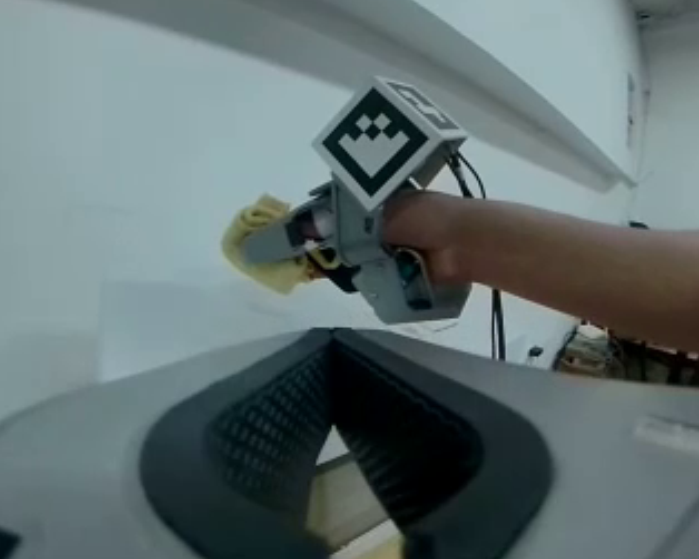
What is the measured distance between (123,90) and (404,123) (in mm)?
462

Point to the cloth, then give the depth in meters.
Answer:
(239,237), 0.279 meters

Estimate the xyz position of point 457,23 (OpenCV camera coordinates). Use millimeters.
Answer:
(241, -511, 546)

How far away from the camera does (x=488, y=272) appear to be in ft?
0.73

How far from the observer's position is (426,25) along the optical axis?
0.56 m

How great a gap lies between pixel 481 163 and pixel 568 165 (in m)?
0.93

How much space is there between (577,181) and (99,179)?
2.14 meters

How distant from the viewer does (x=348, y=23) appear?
1.856 feet

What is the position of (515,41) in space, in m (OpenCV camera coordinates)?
(0.467, -0.600, 0.698)

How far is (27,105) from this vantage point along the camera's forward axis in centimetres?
30.8

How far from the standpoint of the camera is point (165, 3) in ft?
1.19

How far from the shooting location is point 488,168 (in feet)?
3.37

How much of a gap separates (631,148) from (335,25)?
2.69m

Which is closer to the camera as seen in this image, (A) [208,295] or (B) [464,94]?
(A) [208,295]

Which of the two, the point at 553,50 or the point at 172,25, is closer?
the point at 172,25

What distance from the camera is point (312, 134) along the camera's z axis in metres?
0.60

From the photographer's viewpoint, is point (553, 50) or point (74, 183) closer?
point (74, 183)

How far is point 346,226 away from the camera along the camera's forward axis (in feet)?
0.69
